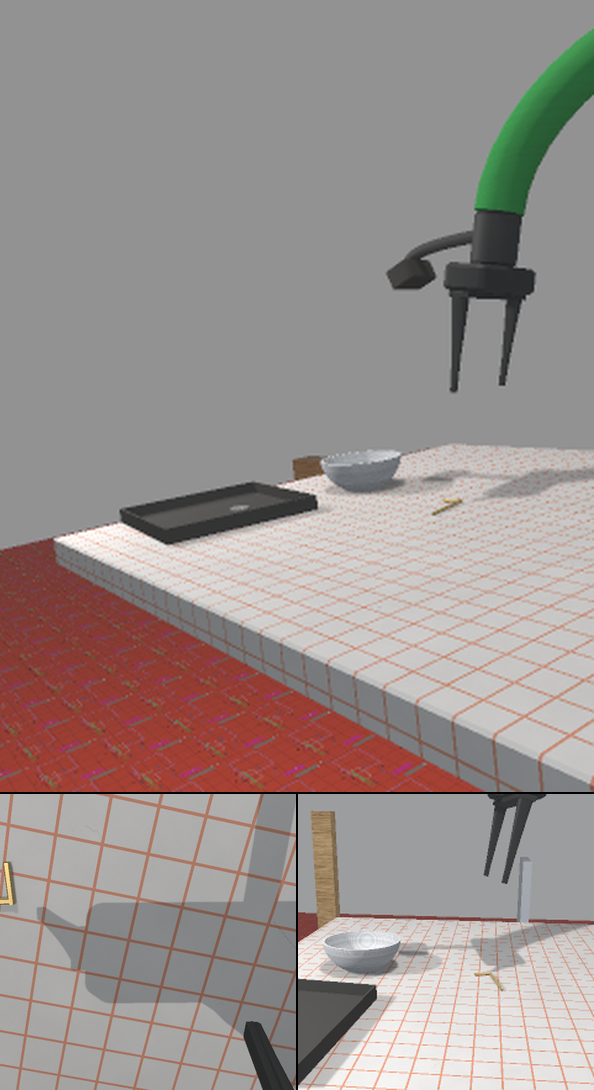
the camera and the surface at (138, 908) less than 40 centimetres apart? Yes.
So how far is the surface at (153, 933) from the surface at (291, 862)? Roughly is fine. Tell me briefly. 8 centimetres
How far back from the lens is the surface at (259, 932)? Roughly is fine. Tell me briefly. Around 25 centimetres.
